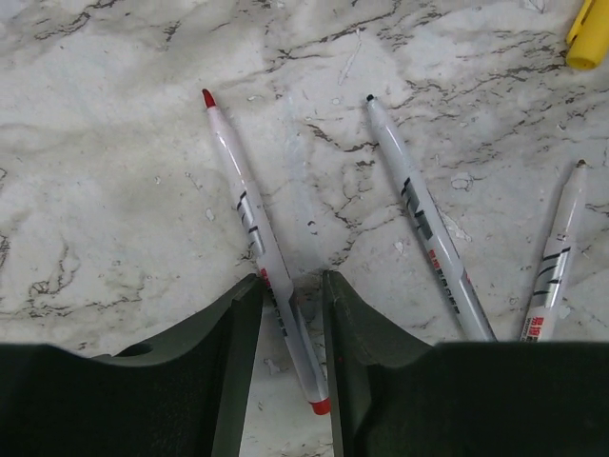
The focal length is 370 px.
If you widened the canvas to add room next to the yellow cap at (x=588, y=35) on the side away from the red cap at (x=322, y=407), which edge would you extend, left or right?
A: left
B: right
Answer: B
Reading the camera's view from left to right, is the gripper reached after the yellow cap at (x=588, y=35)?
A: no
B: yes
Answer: A
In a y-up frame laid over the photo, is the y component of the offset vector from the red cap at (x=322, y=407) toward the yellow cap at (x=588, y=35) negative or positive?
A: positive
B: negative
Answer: A
